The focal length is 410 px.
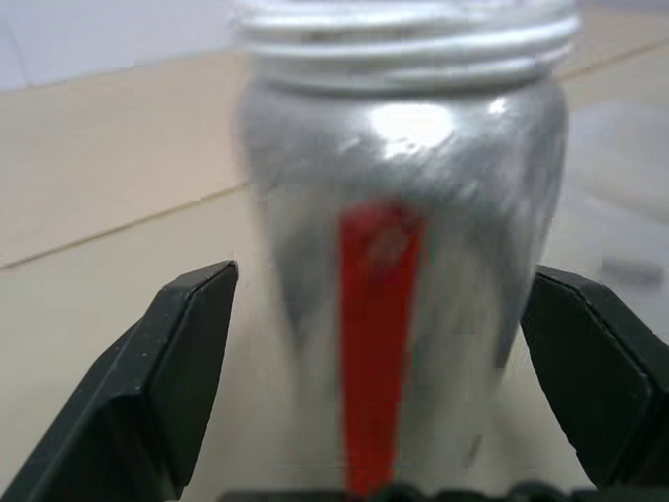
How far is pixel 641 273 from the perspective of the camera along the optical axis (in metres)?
0.150

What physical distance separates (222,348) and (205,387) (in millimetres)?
11

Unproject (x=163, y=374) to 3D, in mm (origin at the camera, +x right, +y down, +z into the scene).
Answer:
(-25, 18, 60)

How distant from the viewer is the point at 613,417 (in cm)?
6.5

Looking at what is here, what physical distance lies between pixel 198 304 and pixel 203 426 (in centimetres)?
2.2

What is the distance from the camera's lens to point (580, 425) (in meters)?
0.072

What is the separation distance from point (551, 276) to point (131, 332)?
0.077m

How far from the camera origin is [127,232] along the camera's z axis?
201 mm

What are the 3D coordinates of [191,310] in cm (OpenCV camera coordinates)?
(-2.4, 1.0, 7.0)

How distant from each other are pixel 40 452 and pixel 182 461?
0.066 feet

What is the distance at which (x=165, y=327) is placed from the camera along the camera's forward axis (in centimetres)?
6.5

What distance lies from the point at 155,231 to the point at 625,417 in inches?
7.57

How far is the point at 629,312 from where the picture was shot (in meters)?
0.069

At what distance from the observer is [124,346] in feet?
0.208

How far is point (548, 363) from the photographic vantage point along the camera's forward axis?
3.22 inches

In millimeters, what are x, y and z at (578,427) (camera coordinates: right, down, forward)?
(43, 31, 72)

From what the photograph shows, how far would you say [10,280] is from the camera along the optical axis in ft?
0.586
